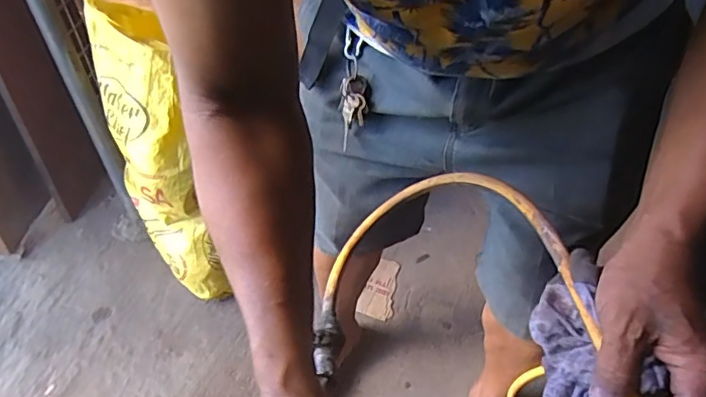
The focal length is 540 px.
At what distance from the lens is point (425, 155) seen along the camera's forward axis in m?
0.666

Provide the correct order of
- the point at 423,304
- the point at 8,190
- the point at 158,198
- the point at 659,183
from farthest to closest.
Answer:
the point at 8,190 → the point at 423,304 → the point at 158,198 → the point at 659,183

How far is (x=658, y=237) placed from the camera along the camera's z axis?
1.247 feet

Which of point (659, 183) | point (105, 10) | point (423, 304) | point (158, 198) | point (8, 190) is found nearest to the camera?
point (659, 183)

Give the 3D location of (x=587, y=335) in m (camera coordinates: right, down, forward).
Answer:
(0.177, 0.104, 0.409)

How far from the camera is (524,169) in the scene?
0.616 meters

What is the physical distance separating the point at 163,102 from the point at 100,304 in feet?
1.945

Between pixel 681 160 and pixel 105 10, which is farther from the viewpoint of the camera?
pixel 105 10

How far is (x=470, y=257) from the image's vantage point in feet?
4.453

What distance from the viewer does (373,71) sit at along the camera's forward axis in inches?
24.83

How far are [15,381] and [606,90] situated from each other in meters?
1.309

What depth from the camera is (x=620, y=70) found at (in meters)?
0.527

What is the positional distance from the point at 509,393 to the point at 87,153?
1.299 m

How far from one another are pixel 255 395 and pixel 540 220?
836 millimetres

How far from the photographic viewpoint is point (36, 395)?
3.823 ft

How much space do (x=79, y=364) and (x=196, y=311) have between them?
27.7cm

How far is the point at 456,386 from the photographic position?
43.34 inches

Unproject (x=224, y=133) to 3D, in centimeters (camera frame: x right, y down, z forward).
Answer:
(-9.8, -4.9, 41.1)

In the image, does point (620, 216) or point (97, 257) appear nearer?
point (620, 216)

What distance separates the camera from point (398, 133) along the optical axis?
66.7 centimetres

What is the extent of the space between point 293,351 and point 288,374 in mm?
16

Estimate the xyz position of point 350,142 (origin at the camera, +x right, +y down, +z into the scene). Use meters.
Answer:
(-0.003, -0.072, 0.695)
